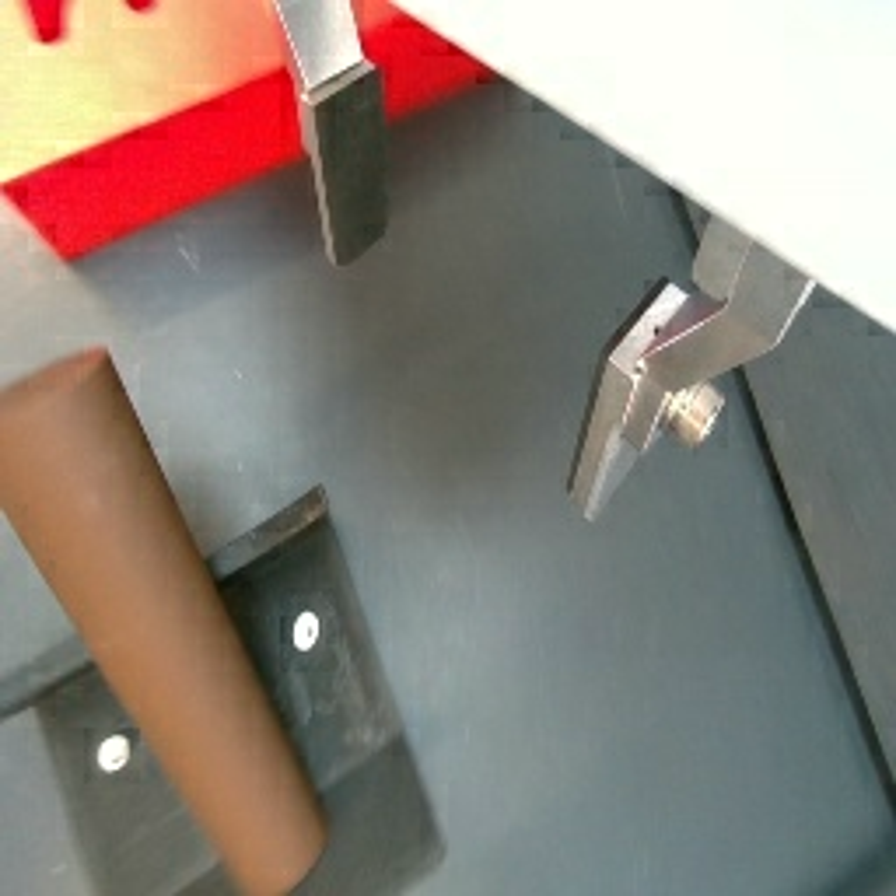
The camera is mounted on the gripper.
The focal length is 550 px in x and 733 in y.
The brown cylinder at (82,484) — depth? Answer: About 123 mm
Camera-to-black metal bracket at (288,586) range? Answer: About 221 mm
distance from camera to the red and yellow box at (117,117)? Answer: About 186 mm
